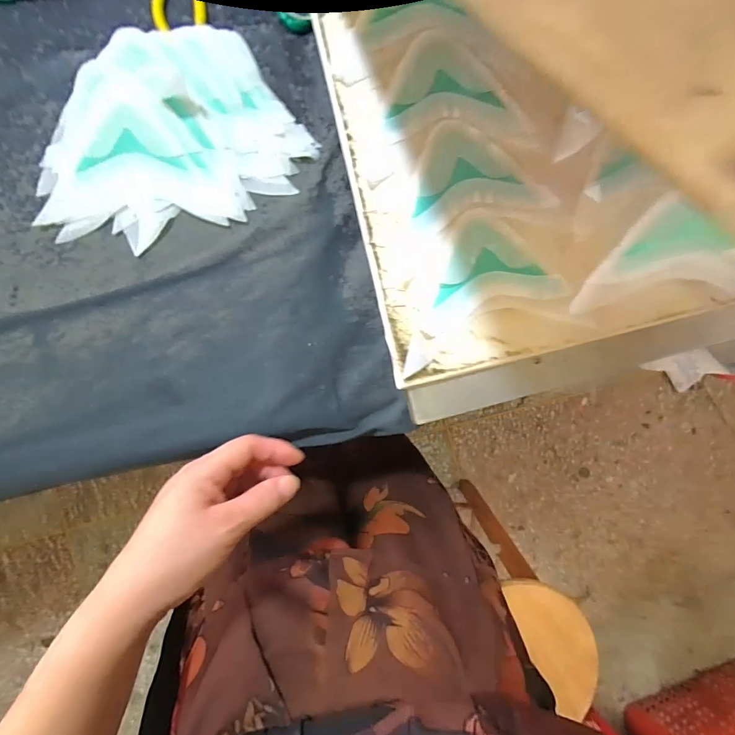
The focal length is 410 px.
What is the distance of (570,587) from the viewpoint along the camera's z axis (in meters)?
1.359

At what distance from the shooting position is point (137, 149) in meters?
0.424

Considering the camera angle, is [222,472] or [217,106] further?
[217,106]

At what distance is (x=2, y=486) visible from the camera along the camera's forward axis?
18.02 inches

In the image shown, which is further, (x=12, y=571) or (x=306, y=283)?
(x=12, y=571)

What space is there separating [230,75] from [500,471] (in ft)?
4.016

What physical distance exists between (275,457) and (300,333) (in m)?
0.176

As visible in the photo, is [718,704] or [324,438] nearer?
[324,438]

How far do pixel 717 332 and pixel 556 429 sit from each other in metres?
0.976

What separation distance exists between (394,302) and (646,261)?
0.239 metres

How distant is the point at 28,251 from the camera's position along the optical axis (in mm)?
431

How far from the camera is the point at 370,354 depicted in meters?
0.472

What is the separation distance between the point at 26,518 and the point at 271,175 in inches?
49.00

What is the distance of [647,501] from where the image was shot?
1.403 meters

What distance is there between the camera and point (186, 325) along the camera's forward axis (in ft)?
1.473

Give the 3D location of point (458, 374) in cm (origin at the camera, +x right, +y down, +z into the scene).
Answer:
(8.0, 0.6, 36.6)

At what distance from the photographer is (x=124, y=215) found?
17.20 inches

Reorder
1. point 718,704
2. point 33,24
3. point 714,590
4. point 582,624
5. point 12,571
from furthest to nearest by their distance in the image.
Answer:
point 714,590 → point 718,704 → point 12,571 → point 582,624 → point 33,24

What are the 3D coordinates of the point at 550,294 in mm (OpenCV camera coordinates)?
(164, -65, 373)

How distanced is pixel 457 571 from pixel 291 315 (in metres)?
0.320

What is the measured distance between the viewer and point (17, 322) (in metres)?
0.424

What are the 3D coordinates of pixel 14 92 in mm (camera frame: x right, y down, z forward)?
(-357, -278, 419)

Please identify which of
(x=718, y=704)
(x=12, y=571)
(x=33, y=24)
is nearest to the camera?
(x=33, y=24)
